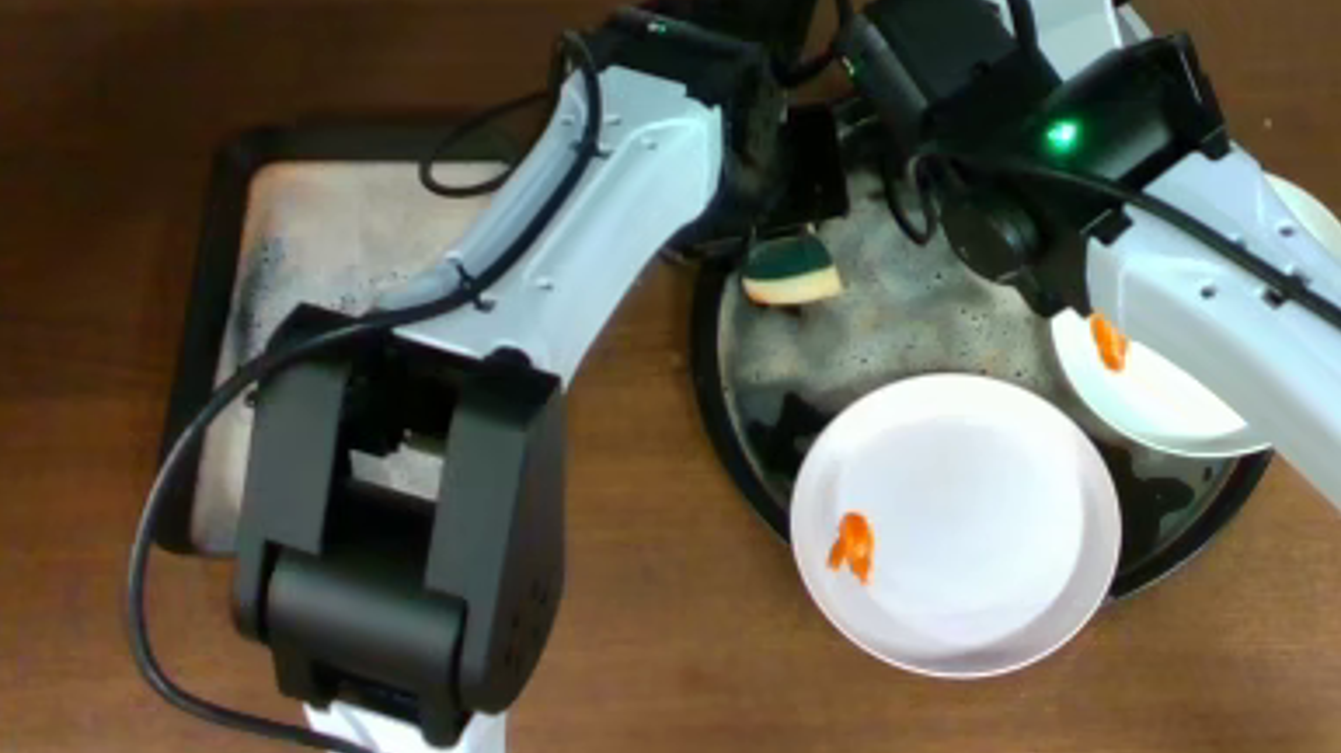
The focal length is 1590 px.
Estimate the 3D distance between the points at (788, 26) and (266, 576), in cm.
35.6
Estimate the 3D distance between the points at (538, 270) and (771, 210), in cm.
28.3
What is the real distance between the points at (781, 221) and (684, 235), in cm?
5.3
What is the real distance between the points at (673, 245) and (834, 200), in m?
0.09
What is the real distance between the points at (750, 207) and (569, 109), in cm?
18.5
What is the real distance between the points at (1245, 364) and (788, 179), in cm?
36.8
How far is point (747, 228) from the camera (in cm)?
83.9
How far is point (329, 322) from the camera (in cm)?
51.2
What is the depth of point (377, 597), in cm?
51.4
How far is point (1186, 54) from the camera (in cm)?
67.4
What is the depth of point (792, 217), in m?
0.84
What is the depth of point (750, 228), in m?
0.84
